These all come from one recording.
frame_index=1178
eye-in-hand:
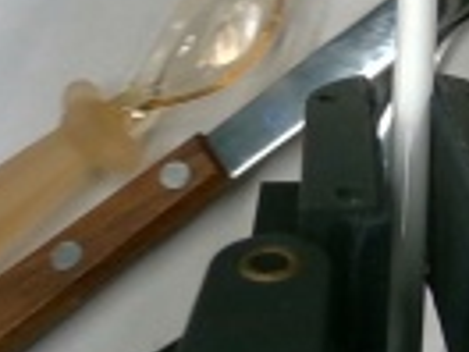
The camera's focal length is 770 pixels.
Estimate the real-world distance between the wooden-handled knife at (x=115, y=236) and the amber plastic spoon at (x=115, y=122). 2.6 cm
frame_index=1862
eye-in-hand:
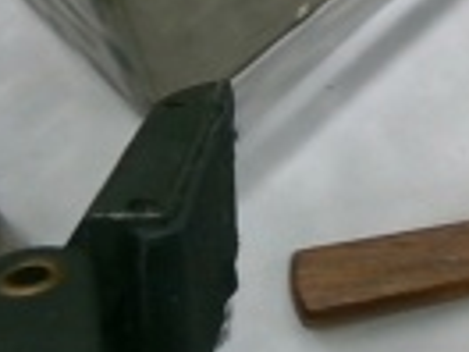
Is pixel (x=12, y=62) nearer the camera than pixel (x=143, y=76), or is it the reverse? Pixel (x=143, y=76)
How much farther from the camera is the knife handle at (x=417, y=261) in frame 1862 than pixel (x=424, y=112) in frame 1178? 6.0 cm
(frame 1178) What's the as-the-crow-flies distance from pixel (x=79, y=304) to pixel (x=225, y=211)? 3.6 cm
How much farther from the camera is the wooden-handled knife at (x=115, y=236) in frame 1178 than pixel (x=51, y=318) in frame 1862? 9.8 cm
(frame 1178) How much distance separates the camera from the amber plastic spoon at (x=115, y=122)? 17.6 cm
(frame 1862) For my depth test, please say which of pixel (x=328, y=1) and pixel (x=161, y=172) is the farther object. Pixel (x=328, y=1)
